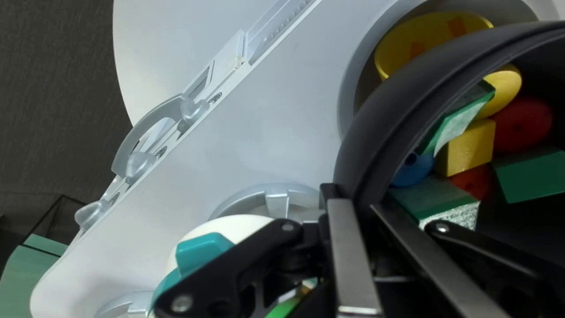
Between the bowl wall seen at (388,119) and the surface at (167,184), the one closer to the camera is the bowl wall seen at (388,119).
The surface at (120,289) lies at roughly 30.4 centimetres from the camera.
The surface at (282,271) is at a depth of 11.7 centimetres.
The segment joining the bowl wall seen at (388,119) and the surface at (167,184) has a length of 18.6 centimetres.
